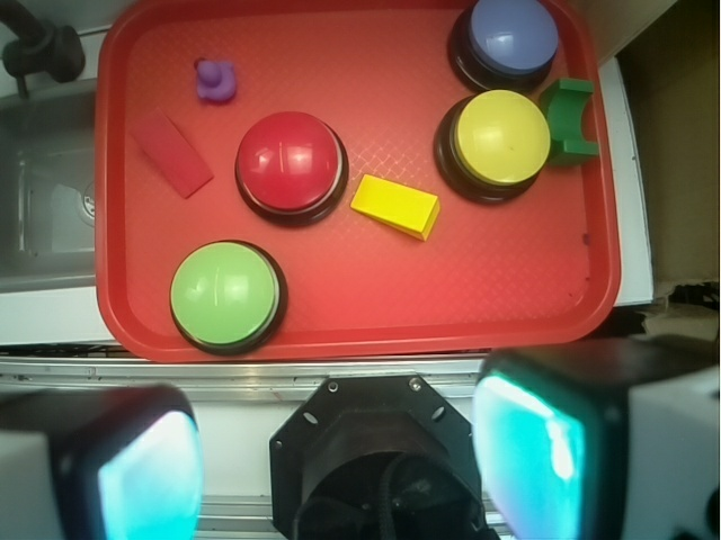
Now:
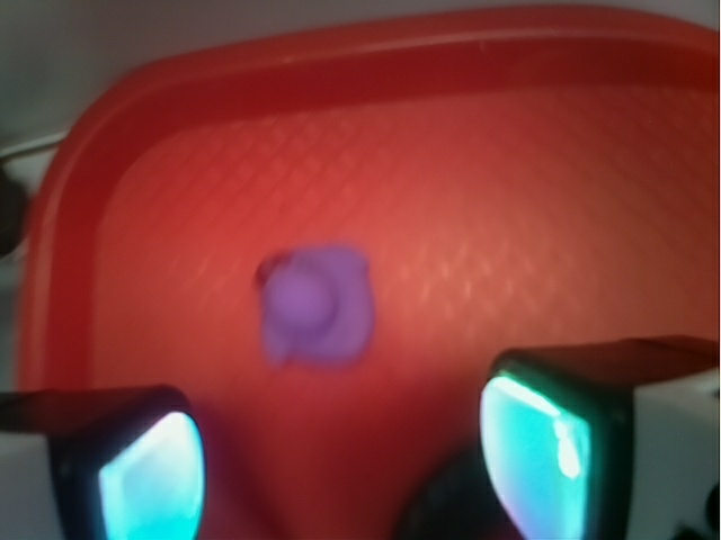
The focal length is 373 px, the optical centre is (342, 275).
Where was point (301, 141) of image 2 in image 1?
[212, 29]
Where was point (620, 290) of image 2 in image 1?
[322, 82]
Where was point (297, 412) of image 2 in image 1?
[208, 122]
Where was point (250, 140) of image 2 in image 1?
[192, 28]
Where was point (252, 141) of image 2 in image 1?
[193, 28]
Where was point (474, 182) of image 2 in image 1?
[276, 46]
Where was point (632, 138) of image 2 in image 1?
[335, 32]
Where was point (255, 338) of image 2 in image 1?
[193, 98]
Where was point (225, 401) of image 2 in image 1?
[181, 120]
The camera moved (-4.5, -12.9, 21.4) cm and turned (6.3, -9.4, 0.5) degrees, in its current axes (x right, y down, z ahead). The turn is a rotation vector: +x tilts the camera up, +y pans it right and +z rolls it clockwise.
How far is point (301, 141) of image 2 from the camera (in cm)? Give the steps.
In image 1: (212, 29)
Lens distortion: too large to triangulate
Estimated depth ≈ 12.3 cm
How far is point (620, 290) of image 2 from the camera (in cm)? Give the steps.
In image 1: (322, 82)
Lens distortion: too large to triangulate
Estimated depth ≈ 10.0 cm
